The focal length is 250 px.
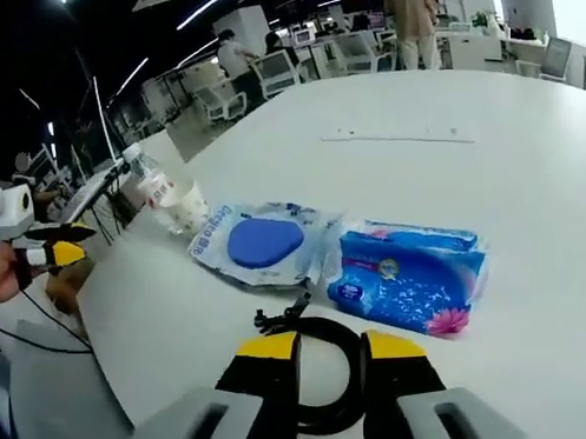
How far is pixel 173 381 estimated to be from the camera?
207 millimetres

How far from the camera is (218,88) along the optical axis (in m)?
2.83

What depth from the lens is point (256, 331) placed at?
0.742 feet

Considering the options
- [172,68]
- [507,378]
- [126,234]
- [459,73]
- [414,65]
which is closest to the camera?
[507,378]

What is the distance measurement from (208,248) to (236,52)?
3.50m

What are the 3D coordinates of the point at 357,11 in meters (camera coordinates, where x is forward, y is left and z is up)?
(2.131, -0.675, 2.532)

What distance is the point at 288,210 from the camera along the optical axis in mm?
340

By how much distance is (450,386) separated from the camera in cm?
12.3

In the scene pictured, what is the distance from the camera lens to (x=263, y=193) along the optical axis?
0.41 m

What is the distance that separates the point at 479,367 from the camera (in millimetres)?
122

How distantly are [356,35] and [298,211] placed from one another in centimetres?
263.3

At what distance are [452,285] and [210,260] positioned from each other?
28.0 centimetres

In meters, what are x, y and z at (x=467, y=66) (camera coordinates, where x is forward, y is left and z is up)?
(1.880, -1.891, 1.771)

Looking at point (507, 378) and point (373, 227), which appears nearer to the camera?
point (507, 378)

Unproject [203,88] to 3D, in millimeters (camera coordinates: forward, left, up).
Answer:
(2767, 1211, 1683)

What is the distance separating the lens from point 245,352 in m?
0.09

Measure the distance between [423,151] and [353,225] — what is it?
20.2 centimetres

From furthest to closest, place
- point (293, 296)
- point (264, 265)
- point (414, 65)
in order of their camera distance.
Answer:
point (414, 65)
point (264, 265)
point (293, 296)

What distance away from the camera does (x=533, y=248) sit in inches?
6.28

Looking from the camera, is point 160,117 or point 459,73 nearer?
point 459,73

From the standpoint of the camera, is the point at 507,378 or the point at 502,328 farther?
the point at 502,328

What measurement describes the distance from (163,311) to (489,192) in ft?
1.49

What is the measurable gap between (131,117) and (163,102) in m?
0.81
